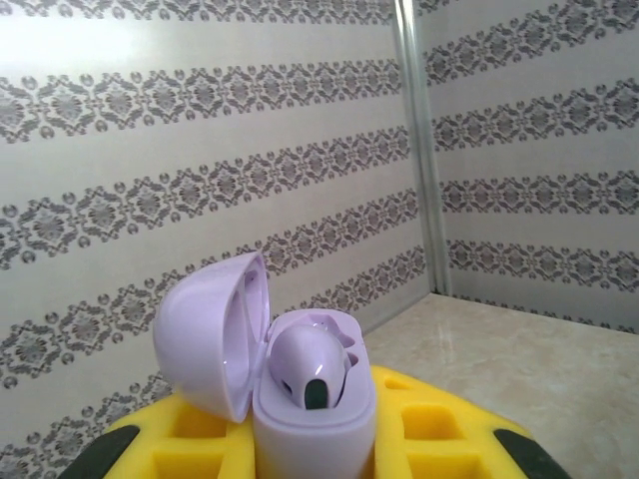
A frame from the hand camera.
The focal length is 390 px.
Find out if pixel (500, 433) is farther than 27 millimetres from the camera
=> Yep
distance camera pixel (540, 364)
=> Approx. 568 millimetres
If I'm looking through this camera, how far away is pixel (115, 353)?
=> Approx. 520 millimetres
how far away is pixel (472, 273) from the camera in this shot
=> Approx. 863 millimetres
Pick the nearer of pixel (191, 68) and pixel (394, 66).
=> Pixel (191, 68)
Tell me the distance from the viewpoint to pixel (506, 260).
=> Approx. 793 millimetres
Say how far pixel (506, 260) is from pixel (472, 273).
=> Approx. 87 millimetres
